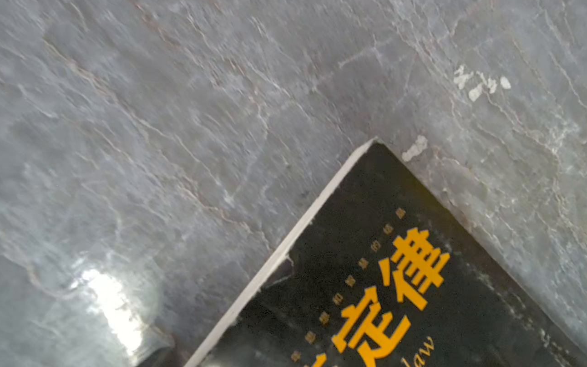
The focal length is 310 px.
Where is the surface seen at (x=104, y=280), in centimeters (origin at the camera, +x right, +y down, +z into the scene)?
(-6.9, 3.4, 12.0)

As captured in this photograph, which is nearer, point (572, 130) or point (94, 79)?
point (94, 79)

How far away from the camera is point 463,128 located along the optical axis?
154 mm

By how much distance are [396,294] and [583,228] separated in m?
0.135

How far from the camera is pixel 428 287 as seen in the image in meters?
0.125

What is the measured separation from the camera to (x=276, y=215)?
134mm

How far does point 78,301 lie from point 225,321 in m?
0.053

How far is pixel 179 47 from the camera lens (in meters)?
0.132

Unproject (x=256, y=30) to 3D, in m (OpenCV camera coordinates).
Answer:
(-0.015, -0.062, 0.138)

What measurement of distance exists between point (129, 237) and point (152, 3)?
87mm

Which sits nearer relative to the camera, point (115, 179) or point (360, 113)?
point (115, 179)

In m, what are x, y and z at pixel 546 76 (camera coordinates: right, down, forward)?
(0.149, -0.058, 0.167)

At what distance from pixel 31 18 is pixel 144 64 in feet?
0.128

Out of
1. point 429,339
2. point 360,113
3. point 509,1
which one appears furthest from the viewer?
point 509,1

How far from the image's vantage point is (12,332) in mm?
114

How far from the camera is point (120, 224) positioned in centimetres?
12.2

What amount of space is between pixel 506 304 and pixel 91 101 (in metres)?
0.189

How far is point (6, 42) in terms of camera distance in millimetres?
121

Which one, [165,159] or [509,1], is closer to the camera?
[165,159]

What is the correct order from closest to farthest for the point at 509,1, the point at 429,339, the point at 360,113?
1. the point at 429,339
2. the point at 360,113
3. the point at 509,1

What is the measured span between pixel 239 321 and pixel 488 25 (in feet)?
0.614

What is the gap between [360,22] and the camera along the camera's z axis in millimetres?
148

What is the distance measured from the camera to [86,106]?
12.4cm
